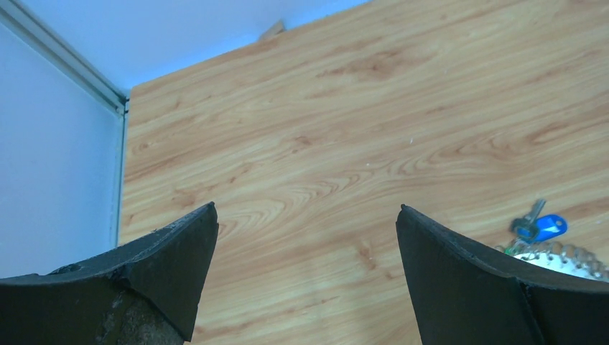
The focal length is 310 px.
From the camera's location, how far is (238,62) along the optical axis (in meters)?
0.546

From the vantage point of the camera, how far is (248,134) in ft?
1.536

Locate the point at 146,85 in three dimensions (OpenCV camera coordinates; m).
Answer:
(-0.306, -0.169, 0.578)

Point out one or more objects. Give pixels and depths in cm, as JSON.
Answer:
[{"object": "blue key", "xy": [540, 226], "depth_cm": 32.1}]

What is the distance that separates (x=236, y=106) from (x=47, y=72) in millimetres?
293

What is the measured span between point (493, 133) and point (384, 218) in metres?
0.174

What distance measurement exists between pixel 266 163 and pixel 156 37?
312mm

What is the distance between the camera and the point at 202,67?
56.5 cm

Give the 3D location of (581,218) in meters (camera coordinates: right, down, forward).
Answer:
(0.281, 0.045, 0.318)

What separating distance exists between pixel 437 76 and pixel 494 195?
0.617 feet

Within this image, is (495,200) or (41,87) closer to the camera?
(495,200)

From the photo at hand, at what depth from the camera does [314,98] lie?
47.1 centimetres

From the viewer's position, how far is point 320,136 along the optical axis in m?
0.437

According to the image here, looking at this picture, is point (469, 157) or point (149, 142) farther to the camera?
point (149, 142)

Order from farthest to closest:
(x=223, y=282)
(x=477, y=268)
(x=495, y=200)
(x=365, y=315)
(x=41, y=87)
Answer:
(x=41, y=87) → (x=223, y=282) → (x=495, y=200) → (x=365, y=315) → (x=477, y=268)

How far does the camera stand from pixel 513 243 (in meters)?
0.321

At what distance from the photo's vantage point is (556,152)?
0.353 m

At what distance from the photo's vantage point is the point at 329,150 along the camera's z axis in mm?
424
